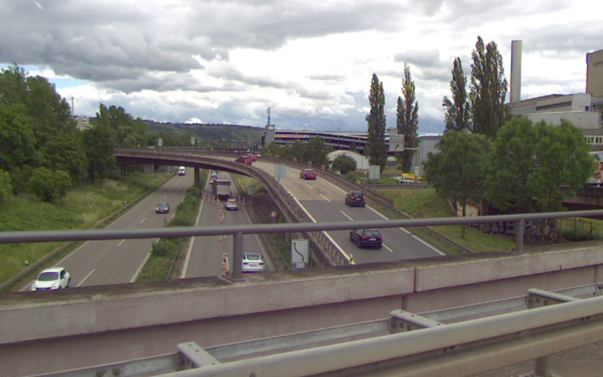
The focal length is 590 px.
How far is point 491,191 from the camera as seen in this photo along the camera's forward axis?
4173 centimetres

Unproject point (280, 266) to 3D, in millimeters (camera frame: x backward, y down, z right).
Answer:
(-48630, 6107, -1673)

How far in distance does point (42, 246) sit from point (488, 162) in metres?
40.3

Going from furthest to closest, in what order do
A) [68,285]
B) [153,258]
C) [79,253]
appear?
[79,253], [153,258], [68,285]

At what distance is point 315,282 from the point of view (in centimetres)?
3931

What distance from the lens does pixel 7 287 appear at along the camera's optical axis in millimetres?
40377

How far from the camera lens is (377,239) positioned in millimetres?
42031

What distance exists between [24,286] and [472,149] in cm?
3453

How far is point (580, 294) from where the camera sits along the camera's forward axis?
6398 millimetres

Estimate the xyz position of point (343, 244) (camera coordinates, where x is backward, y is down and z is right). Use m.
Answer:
(-43.43, 3.87, 3.06)

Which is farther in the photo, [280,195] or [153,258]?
[280,195]

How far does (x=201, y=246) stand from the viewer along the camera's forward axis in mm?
57429

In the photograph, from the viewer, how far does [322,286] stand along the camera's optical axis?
37.2m

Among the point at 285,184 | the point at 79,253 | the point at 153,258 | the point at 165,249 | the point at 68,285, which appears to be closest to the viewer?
the point at 68,285

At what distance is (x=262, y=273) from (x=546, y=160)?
72.8 ft

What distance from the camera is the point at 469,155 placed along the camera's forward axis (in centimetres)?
4686

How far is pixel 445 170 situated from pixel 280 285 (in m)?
16.0

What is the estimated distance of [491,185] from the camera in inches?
1628

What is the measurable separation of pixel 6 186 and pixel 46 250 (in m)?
23.4

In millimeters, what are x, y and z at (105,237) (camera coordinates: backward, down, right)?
(-61928, 4921, -20437)

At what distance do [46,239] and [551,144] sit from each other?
4536 centimetres

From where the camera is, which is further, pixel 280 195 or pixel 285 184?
pixel 285 184

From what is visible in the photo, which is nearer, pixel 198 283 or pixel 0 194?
pixel 198 283
